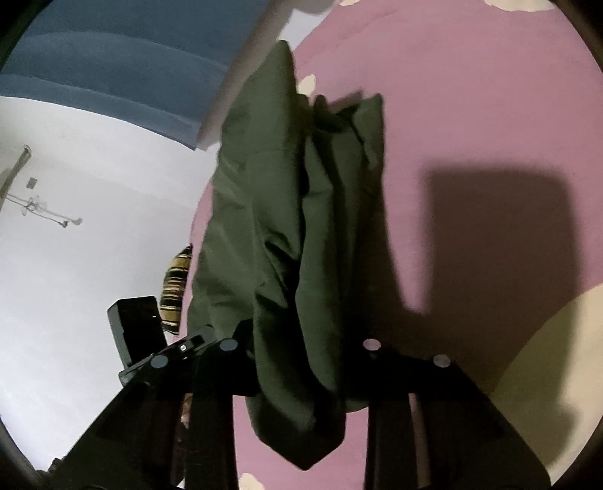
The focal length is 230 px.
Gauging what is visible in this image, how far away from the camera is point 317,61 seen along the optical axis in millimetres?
282

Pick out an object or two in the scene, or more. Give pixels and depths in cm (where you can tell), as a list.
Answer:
- pink bedspread [471,124]: 9.3 cm
- shirt [294,234]
- striped cushion [175,290]: 84.8 cm
- white wall [94,245]

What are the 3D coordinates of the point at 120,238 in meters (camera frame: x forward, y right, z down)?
(1.056, -1.094, -0.036)

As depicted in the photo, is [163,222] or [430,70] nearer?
[430,70]

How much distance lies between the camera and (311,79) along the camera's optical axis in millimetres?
286

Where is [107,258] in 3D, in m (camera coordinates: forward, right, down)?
(0.980, -1.136, 0.077)

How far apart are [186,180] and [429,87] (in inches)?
50.35

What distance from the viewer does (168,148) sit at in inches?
35.54

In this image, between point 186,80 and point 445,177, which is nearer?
point 445,177

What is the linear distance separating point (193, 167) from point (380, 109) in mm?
1120

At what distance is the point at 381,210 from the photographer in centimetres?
15.1

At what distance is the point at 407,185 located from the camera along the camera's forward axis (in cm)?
13.4

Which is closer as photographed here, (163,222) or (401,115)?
(401,115)

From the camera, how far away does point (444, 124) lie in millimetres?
110

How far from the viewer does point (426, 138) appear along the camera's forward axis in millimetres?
123

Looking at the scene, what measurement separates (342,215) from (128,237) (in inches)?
56.51

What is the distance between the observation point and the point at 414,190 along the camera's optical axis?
12.9 centimetres

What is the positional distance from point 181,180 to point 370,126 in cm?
124.1
